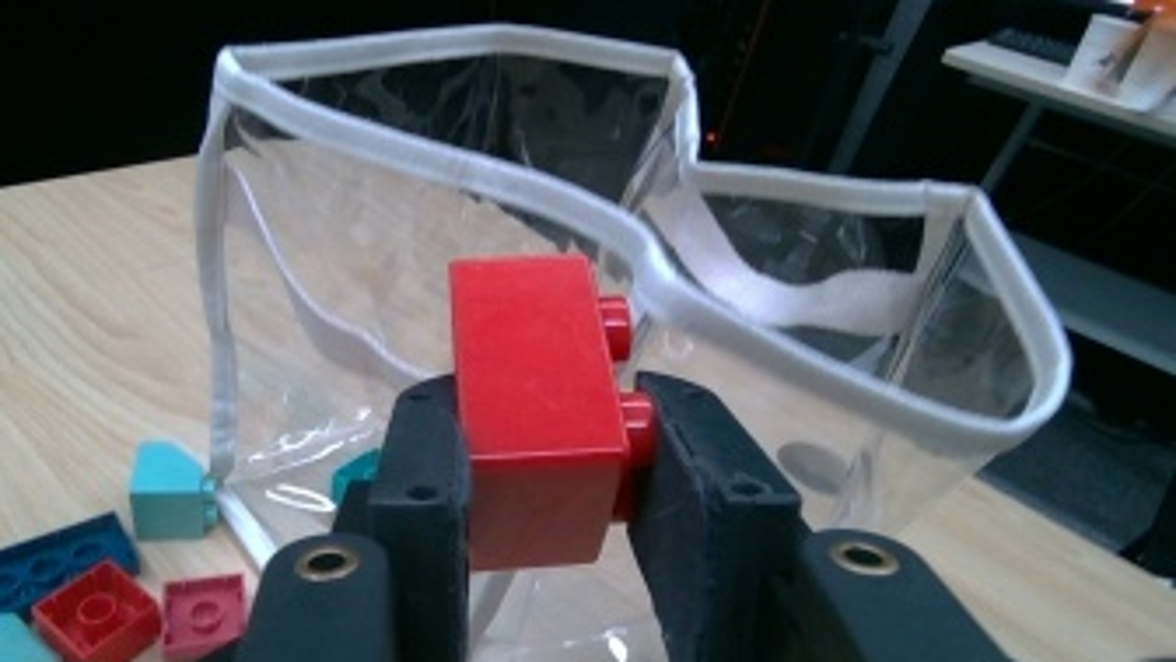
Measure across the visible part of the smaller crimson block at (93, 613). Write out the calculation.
True size ≈ 3.7 cm
Endpoints: (69, 582), (127, 656)
Size in pixels = √((127 - 69)² + (656 - 582)²) = 94 px
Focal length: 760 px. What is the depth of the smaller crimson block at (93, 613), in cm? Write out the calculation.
Depth = focal length · true size / size in pixels = 760 · 3.7 / 94 = 29.9 cm
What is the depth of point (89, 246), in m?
0.518
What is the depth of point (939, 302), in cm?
27.6
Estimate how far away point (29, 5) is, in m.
1.092
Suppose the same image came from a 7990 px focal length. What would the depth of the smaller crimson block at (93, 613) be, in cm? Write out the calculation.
Depth = focal length · true size / size in pixels = 7990 · 3.7 / 94 = 314.5 cm
